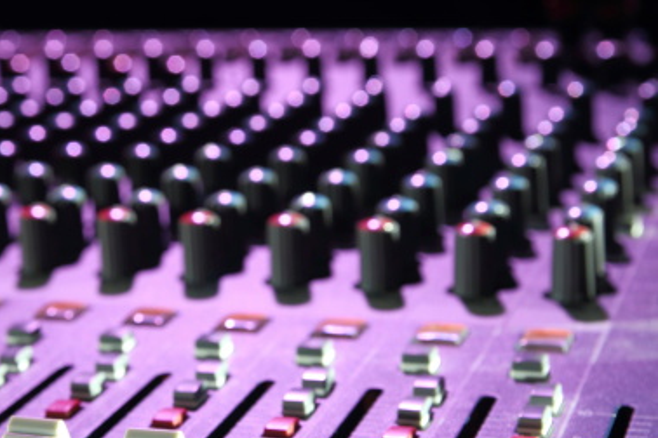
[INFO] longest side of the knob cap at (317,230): 16 millimeters
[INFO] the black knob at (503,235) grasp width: 9 millimeters
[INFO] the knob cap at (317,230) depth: 395 millimeters
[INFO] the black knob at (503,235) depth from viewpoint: 382 millimeters
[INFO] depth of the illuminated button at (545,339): 349 millimeters
